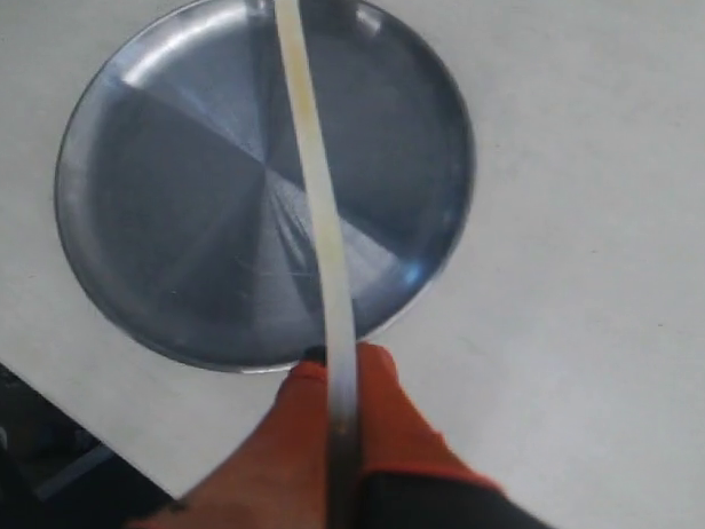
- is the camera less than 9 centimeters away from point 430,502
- yes
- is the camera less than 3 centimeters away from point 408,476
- no
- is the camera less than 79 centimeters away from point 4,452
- yes
